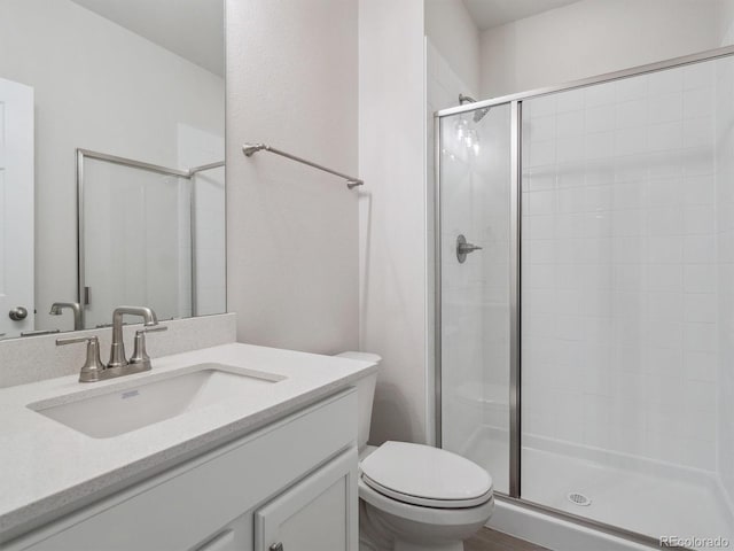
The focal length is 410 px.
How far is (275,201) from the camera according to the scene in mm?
1517

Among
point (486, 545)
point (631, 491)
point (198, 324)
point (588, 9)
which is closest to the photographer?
point (198, 324)

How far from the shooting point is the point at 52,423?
642 mm

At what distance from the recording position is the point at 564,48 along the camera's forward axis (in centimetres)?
236

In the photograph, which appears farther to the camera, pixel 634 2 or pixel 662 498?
pixel 634 2

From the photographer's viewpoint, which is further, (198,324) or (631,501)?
(631,501)

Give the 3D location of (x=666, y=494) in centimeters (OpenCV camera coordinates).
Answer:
(139, 101, 187)

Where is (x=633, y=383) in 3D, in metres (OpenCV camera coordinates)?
(1.41, 0.57, 2.15)

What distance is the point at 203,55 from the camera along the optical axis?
4.16 feet

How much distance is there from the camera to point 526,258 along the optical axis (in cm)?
241

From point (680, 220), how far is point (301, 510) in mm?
2212

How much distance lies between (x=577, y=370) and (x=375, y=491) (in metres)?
1.52

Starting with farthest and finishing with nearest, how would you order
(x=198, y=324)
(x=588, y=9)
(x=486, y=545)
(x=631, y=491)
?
(x=588, y=9)
(x=631, y=491)
(x=486, y=545)
(x=198, y=324)

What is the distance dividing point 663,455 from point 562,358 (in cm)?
63

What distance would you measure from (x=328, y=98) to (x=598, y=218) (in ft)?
5.13

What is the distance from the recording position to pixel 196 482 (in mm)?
617

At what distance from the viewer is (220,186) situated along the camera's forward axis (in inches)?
51.7

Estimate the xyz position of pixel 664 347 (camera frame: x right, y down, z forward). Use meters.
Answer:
(1.52, 0.37, 2.07)

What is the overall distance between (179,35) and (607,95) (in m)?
2.11

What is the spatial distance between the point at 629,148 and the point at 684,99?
0.30 meters

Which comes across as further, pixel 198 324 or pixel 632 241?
pixel 632 241

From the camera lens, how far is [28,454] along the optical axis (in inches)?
21.0

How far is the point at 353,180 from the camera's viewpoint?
1.88m
